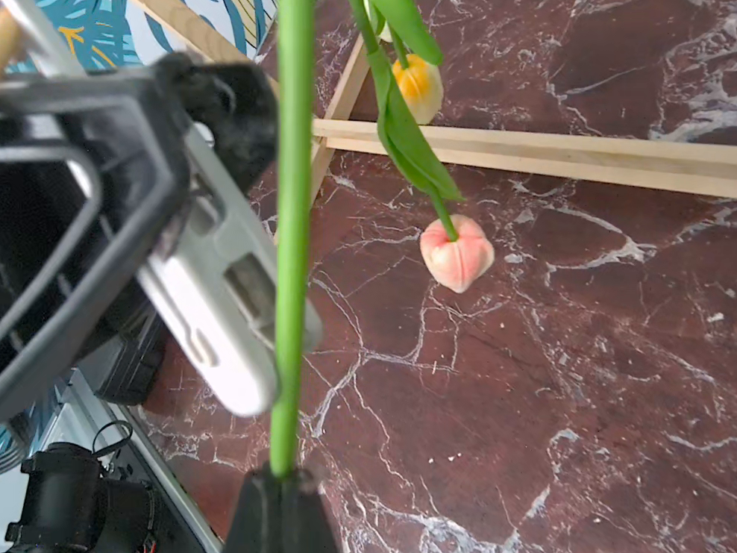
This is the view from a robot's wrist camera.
Prompt: For the surface at column 400, row 304 and the surface at column 595, row 432, whose distance to the camera is larger?
Response: the surface at column 400, row 304

Prompt: how much behind the surface at column 173, row 221 is the surface at column 353, row 201
Round it.
Response: roughly 45 centimeters

Prompt: Is it the surface at column 429, row 292 or the surface at column 656, row 355 that's farther from the camera?
Response: the surface at column 429, row 292

Prompt: the camera and the surface at column 600, row 397 less than 20 centimeters apart?
Response: no

